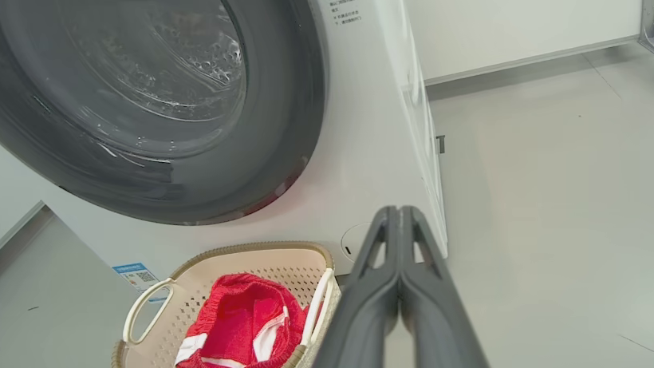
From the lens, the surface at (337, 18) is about 40.1 cm away.
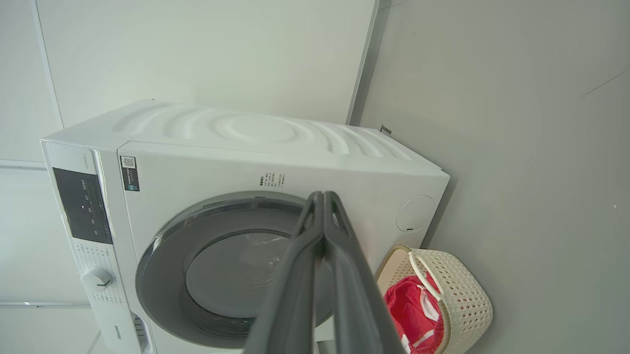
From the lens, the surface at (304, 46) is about 85.0 cm away.
